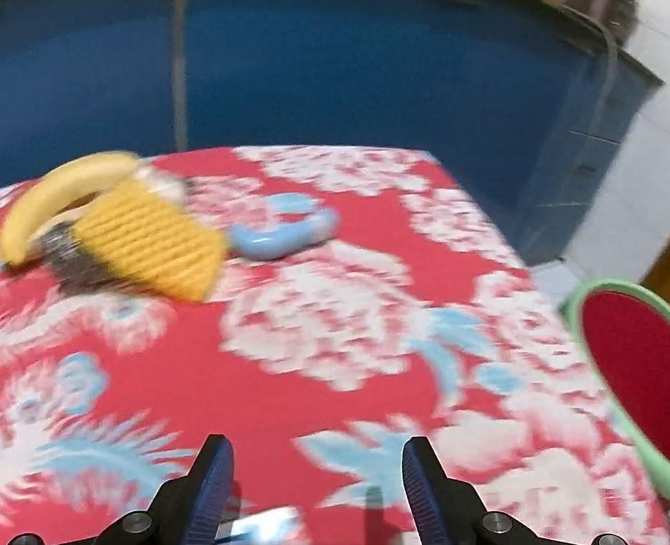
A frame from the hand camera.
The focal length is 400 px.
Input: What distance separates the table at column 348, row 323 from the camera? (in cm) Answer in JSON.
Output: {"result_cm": 22.7}
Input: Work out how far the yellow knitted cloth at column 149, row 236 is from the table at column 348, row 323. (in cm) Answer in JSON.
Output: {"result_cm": 12.6}
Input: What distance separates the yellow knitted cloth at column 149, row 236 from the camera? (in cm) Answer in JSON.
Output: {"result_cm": 21.3}
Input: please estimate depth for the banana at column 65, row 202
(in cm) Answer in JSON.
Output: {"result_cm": 26.0}
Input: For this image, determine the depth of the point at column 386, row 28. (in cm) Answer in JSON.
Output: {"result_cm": 49.6}
